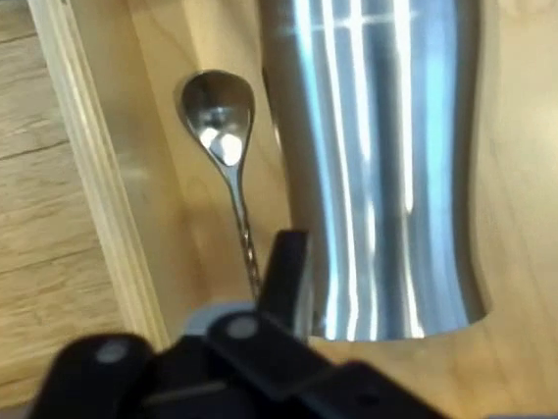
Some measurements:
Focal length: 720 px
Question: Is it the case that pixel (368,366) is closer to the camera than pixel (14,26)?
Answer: yes

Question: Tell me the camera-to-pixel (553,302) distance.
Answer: 31.4cm

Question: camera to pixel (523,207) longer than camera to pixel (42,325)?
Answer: no

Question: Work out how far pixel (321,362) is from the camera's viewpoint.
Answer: 10.7cm

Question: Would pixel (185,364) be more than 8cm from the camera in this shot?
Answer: yes

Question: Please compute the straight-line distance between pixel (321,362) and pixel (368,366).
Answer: 1.0cm

